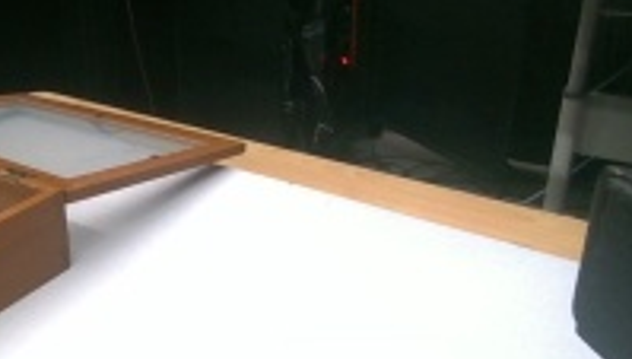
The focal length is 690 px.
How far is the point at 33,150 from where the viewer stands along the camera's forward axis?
50.9cm

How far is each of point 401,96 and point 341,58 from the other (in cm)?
24.3

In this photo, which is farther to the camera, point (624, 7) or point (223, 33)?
point (624, 7)

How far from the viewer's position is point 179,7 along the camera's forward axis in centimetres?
156.6

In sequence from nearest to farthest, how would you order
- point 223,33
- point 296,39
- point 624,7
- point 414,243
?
point 414,243 → point 223,33 → point 624,7 → point 296,39

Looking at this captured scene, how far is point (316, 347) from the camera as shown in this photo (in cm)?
34.1

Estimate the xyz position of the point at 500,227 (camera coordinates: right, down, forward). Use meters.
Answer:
(0.118, 0.031, 0.496)

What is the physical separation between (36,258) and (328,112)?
6.359 feet

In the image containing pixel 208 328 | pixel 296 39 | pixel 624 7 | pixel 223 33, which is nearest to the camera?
pixel 208 328

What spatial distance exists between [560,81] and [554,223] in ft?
5.154

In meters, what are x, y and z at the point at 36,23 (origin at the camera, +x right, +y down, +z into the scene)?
(-0.666, -0.373, 1.547)

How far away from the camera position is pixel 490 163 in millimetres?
2041

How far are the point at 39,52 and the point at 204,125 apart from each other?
0.445 meters

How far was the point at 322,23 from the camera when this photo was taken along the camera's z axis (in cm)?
226.9

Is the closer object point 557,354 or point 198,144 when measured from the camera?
point 557,354

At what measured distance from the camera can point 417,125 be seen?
7.493ft

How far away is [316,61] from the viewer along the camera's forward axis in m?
2.243

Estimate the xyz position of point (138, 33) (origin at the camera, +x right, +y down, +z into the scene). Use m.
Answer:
(-0.443, -0.365, 1.663)

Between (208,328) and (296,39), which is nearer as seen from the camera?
(208,328)

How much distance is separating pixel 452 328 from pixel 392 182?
0.201m

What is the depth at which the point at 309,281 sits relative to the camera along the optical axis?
15.53 inches

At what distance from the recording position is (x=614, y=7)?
6.289ft

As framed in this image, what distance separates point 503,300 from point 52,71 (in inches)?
57.80
